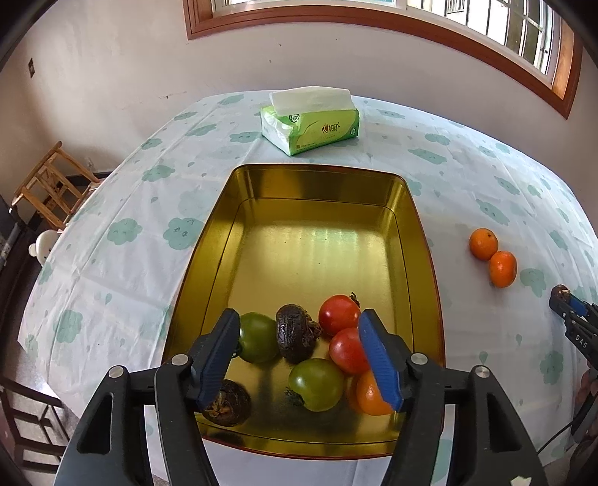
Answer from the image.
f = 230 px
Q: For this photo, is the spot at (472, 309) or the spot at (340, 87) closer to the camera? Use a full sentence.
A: Between the spot at (472, 309) and the spot at (340, 87), the one closer to the camera is the spot at (472, 309).
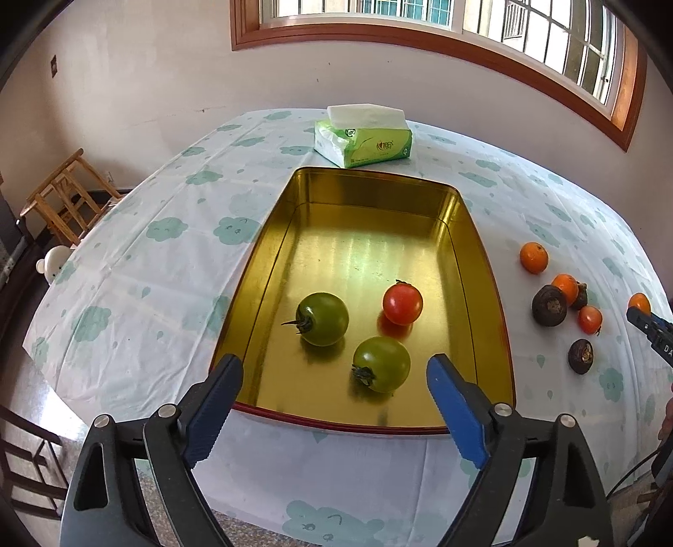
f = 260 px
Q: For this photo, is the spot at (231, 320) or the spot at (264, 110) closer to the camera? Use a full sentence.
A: Between the spot at (231, 320) and the spot at (264, 110), the one closer to the camera is the spot at (231, 320).
